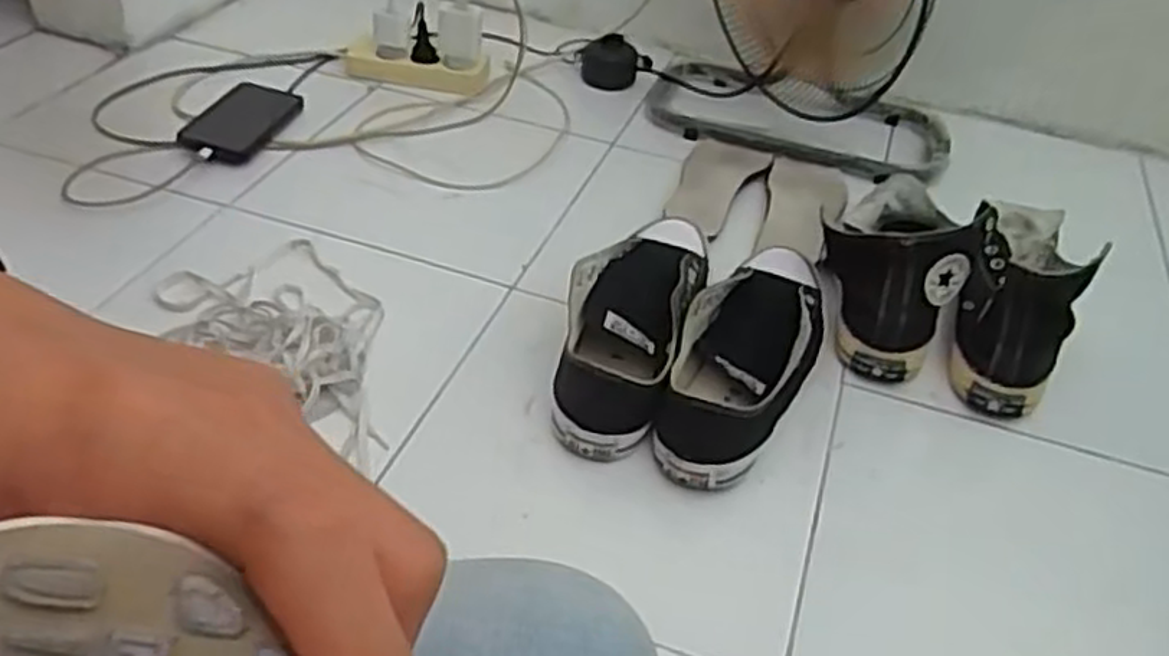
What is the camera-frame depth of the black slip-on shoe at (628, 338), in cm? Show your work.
Edge pixels: (671, 217), (578, 456)
Physical span parallel to the image plane ≈ 20.8 cm
Span in pixels = √((671 - 578)² + (456 - 217)²) = 256 px
Focal length ≈ 940 px
Depth = focal length × physical span / span in pixels = 940 × 20.8 / 256 = 76.4 cm
